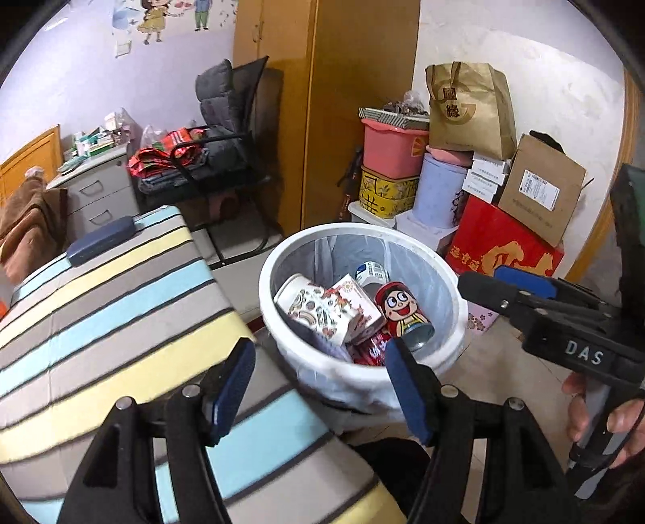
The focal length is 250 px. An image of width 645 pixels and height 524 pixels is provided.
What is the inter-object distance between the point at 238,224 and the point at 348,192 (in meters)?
0.62

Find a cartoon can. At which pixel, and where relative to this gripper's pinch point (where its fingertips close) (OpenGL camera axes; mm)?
(403, 312), offset (98, -7, -146)

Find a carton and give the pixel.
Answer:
[358, 302]

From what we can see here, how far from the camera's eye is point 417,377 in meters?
0.08

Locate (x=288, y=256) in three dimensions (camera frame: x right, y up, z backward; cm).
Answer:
(-3.9, 2.5, -30.8)

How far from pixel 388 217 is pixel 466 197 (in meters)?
0.32

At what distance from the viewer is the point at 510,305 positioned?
0.334 ft

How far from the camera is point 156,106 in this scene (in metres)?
0.87

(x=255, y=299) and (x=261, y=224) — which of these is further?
(x=261, y=224)

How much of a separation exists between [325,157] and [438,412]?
0.91 meters

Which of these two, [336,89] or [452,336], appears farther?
[336,89]

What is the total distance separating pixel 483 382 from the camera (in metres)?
0.68

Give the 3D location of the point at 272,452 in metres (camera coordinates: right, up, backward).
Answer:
(-0.033, -0.125, -0.142)

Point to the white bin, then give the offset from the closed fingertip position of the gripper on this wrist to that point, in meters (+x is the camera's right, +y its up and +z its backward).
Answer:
(455, 318), offset (0.148, -0.011, -0.107)

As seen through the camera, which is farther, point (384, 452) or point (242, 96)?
point (242, 96)

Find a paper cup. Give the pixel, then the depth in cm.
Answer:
[310, 306], 24.0 cm

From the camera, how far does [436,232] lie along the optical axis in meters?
0.80

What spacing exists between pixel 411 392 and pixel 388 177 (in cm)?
89.0

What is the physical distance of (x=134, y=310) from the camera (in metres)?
0.22

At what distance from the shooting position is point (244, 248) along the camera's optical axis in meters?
1.12

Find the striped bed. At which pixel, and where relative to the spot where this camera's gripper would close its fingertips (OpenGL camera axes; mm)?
[121,306], offset (-234, 0, -92)

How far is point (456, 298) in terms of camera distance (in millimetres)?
256
